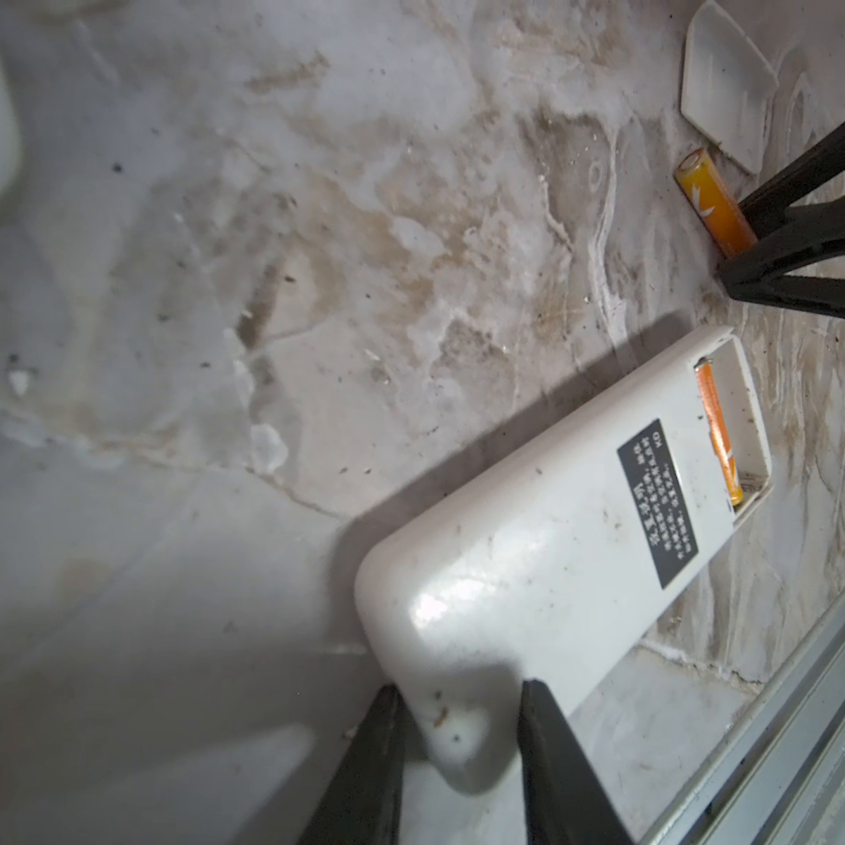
[request] Under 0.06 m from my fingertips to the remote located at x=524, y=557?
[reply] yes
